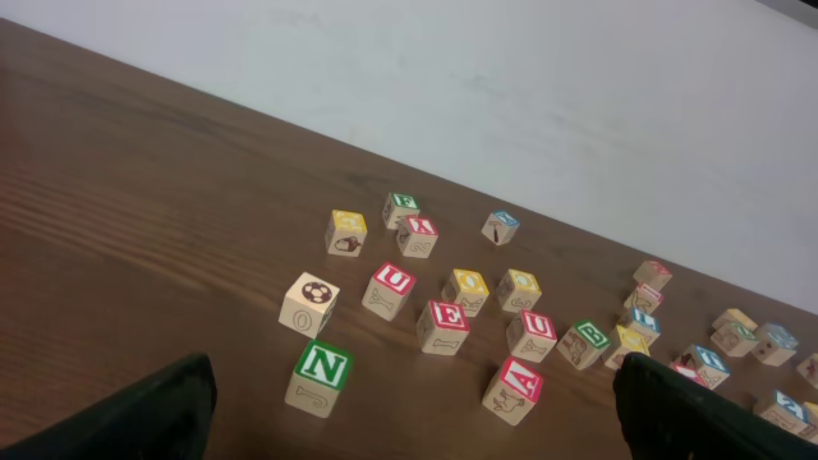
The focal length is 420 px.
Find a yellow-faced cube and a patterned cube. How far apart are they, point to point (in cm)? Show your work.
Yellow-faced cube: pixel (464, 293), depth ~ 36.6 cm
Patterned cube: pixel (529, 332), depth ~ 35.0 cm
Difference across the image ~ 6.1 cm
Depth difference = 36.6 - 35.0 = 1.6 cm
Total distance = sqrt(difference across the image**2 + depth difference**2) = sqrt(6.1**2 + 1.6**2) = 6.3 cm
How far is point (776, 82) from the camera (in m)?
0.55
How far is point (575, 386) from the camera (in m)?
0.36
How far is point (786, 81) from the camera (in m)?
0.55
